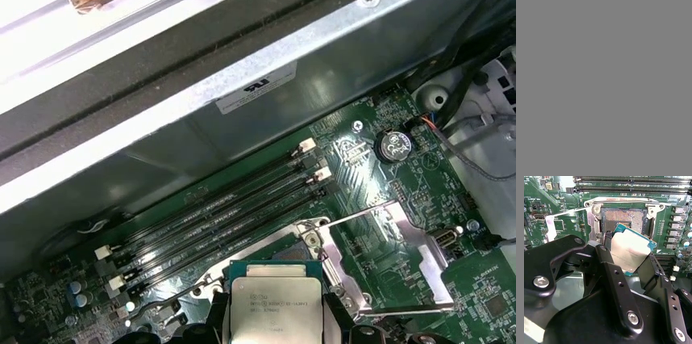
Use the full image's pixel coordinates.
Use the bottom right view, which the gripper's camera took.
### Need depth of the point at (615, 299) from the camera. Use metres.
Looks like 0.07 m.

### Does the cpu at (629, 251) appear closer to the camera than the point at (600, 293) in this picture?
nope

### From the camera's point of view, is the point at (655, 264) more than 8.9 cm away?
yep

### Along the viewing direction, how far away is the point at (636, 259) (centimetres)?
I'd estimate 15 cm.

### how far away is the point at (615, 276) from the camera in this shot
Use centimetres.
Around 8 cm.

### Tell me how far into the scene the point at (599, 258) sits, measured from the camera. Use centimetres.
Roughly 10 cm from the viewpoint.

